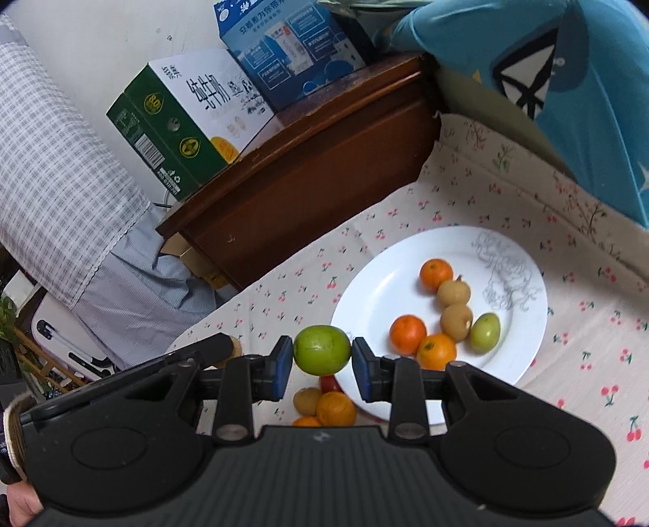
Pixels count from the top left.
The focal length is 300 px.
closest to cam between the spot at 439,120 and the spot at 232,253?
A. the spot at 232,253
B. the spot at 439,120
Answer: B
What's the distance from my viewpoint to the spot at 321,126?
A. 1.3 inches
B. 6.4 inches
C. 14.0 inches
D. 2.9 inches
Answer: C
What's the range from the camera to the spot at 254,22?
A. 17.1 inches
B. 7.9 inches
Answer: A
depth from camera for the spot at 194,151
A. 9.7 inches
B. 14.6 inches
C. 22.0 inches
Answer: B
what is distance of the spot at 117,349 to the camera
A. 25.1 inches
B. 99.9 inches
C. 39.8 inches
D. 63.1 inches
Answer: A
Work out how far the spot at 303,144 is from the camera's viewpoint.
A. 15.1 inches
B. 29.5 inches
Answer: A
